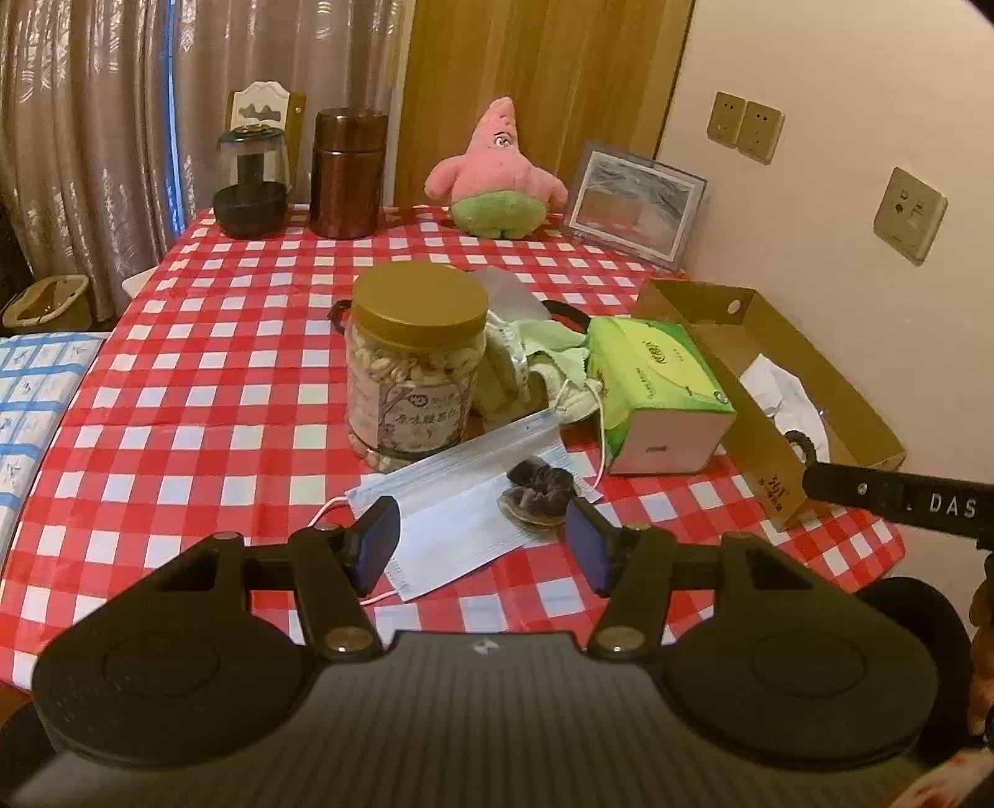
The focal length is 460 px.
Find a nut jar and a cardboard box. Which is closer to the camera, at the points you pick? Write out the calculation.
Nut jar: pixel (415, 340), depth ≈ 28.0 cm
Cardboard box: pixel (668, 411), depth ≈ 33.0 cm
Depths: 28.0 < 33.0
Closer: nut jar
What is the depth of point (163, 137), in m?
1.167
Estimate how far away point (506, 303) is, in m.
0.429
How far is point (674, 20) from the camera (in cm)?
61.0
